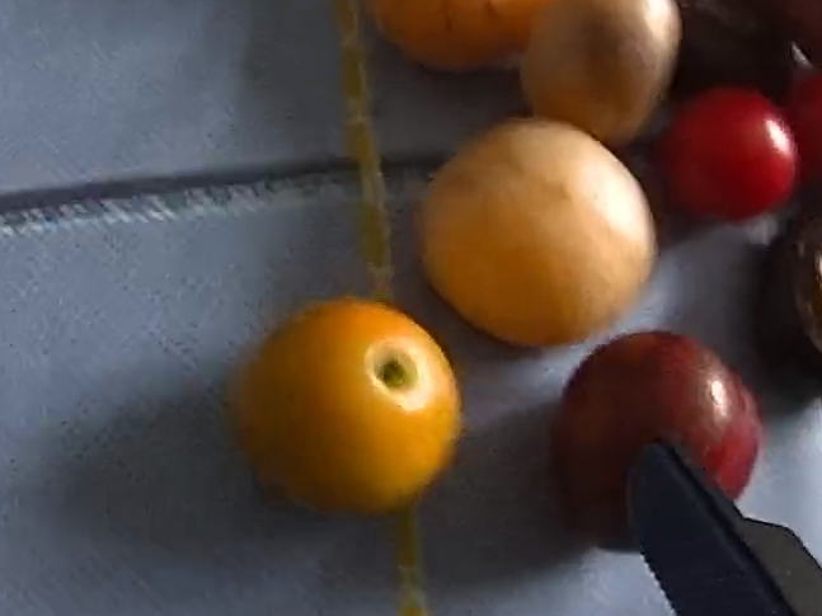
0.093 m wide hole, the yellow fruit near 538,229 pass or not Yes.
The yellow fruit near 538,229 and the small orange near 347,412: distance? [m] About 0.048 m.
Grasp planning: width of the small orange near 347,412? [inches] About 1.4 in.
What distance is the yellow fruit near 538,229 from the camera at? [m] About 0.134 m.
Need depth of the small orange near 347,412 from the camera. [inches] About 4.6 in.
